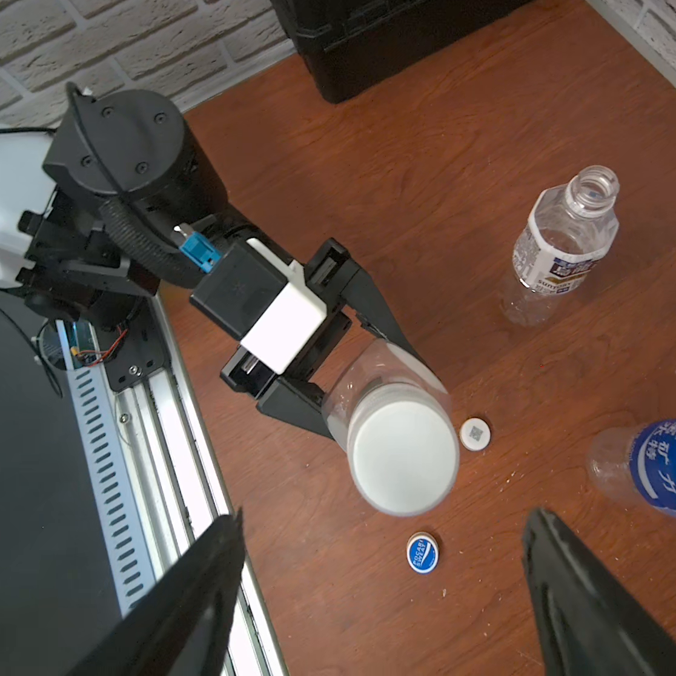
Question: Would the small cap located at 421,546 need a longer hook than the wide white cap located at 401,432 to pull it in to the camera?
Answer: Yes

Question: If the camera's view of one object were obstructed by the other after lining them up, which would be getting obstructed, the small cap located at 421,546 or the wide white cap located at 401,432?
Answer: The small cap

